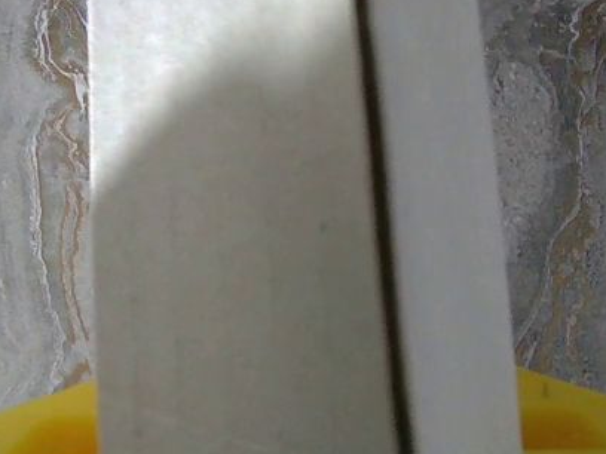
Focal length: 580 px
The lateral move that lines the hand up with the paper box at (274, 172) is 0.004 m left.
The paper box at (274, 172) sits 0.055 m from the camera.
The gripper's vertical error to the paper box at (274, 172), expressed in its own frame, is 0.047 m up.
